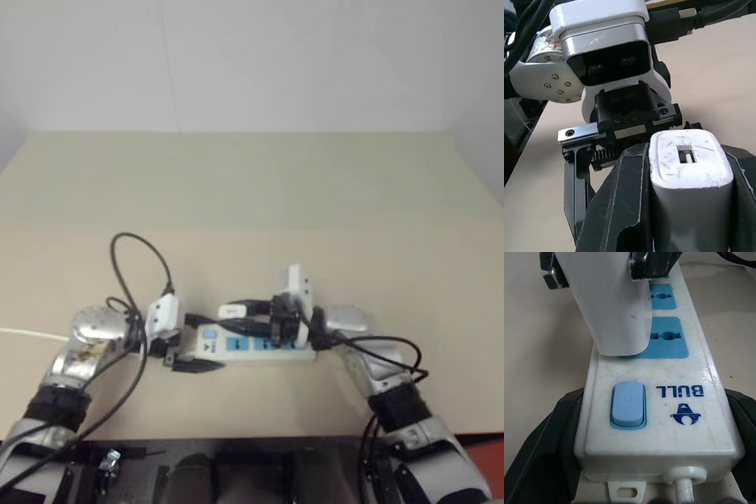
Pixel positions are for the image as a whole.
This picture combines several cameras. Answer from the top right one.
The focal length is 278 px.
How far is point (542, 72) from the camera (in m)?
0.231
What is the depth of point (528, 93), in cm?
24.5
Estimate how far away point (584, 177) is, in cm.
15.4
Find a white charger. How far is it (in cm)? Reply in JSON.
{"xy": [688, 189], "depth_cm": 6.7}
